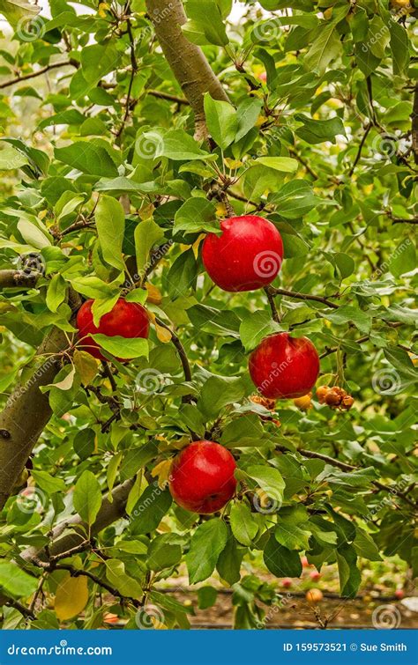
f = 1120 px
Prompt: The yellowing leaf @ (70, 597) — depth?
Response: 51.8 in

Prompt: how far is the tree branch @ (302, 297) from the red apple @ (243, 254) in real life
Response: 5.0 in

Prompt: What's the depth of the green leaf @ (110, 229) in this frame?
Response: 41.1 in

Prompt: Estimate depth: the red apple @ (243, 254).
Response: 41.0 in

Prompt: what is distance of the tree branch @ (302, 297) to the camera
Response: 45.1 in

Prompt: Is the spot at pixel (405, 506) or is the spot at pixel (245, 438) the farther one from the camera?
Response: The spot at pixel (405, 506)

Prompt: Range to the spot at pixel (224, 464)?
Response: 44.3 in

